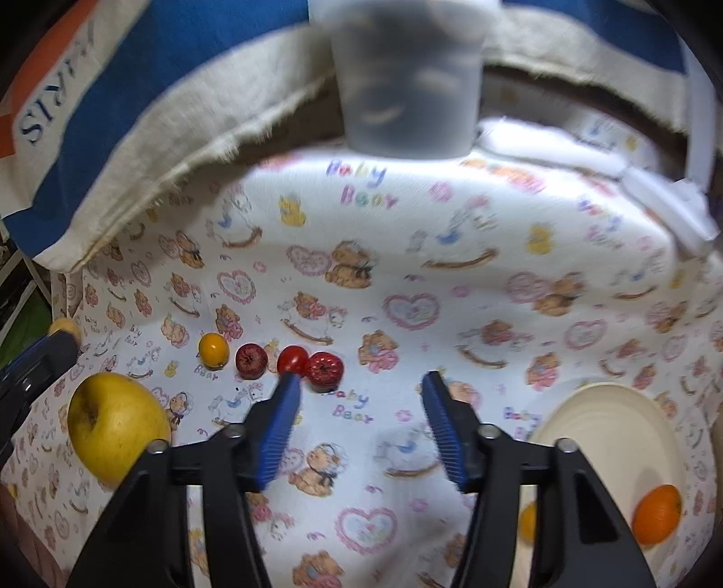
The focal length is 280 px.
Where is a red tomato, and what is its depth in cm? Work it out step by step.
Position in the image: (293, 360)
Opposite edges: (277, 359), (308, 361)
Size in pixels = √((308 - 277)² + (361 - 359)²) = 31 px
Real size ≈ 2.3 cm
Distance from the camera = focal length · real size / size in pixels = 280 · 2.3 / 31 = 20.8 cm
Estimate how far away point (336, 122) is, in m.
0.185
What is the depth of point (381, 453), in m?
0.163
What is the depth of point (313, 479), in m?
0.151
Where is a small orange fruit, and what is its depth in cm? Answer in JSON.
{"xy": [213, 349], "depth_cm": 20.2}
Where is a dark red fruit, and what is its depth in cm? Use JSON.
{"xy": [251, 361], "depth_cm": 19.8}
